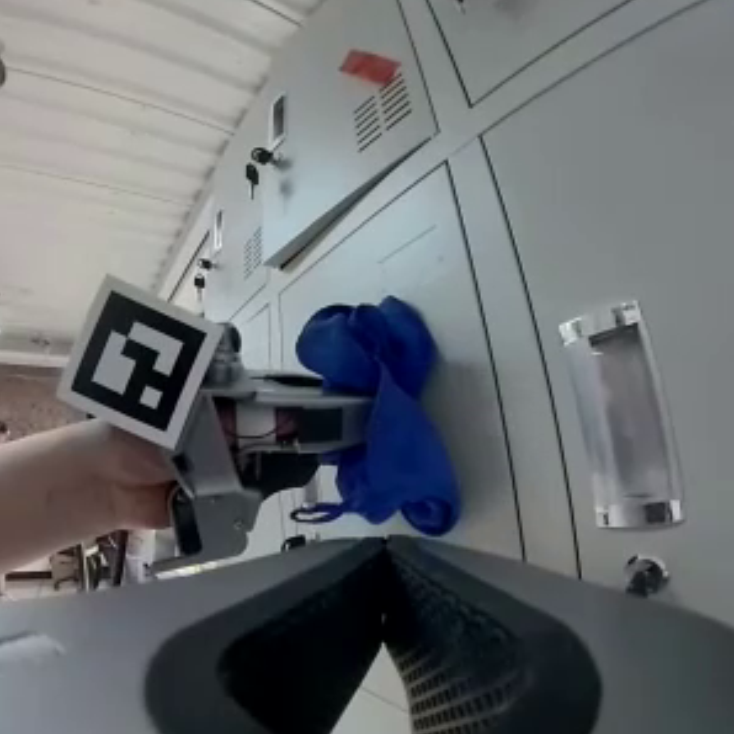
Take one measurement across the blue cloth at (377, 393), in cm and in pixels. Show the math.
True span ≈ 13.5 cm
Edges: (376, 522), (379, 303)
Span in pixels = √((379 - 376)² + (522 - 303)²) = 219 px
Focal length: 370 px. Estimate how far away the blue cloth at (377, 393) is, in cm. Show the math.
Distance from the camera = focal length × true span / span in pixels = 370 × 13.5 / 219 = 22.8 cm
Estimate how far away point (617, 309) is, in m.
0.164
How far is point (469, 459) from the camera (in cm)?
22.2
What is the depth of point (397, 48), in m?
0.305
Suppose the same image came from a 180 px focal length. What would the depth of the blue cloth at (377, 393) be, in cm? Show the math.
Distance from the camera = focal length × true span / span in pixels = 180 × 13.5 / 219 = 11.1 cm
